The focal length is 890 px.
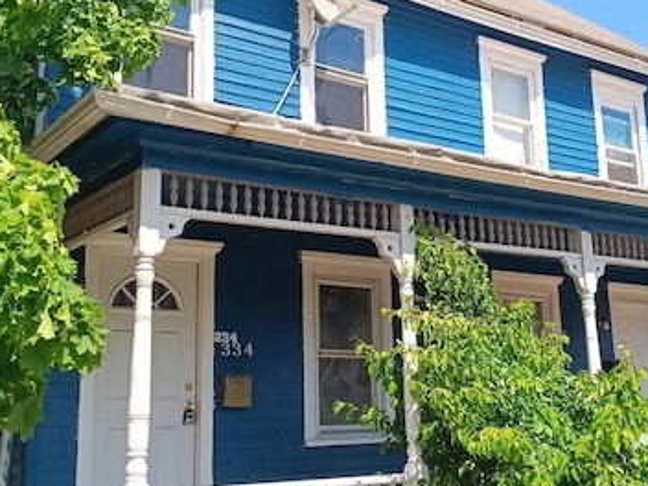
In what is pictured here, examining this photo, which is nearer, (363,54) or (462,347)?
(462,347)

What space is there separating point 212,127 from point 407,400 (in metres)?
2.58

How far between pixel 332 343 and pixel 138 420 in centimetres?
382

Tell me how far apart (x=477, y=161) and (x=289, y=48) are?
3.10 m

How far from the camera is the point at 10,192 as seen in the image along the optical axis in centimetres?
372

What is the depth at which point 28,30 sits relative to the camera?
481cm

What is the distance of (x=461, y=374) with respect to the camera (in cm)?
660

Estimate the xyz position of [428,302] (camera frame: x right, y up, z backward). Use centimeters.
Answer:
(85, -49, -726)

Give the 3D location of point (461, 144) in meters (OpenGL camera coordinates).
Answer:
(1.67, 1.20, -10.78)

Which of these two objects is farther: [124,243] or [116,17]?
[124,243]

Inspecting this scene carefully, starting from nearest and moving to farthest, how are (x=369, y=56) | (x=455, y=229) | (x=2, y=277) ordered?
(x=2, y=277), (x=455, y=229), (x=369, y=56)

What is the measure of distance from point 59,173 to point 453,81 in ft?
24.9

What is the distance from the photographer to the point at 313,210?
707 centimetres

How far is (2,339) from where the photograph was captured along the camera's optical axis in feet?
12.7

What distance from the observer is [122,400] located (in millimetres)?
8164

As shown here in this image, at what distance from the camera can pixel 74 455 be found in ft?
25.6

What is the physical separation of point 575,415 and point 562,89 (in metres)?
6.45

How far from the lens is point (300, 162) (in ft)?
22.4

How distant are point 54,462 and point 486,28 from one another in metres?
7.30

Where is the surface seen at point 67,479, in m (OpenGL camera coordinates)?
(-2.14, -1.98, -7.74)

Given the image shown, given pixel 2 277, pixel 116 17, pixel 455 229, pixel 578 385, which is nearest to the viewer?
pixel 2 277

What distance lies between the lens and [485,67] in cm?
1131

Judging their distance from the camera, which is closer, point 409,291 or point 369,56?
point 409,291
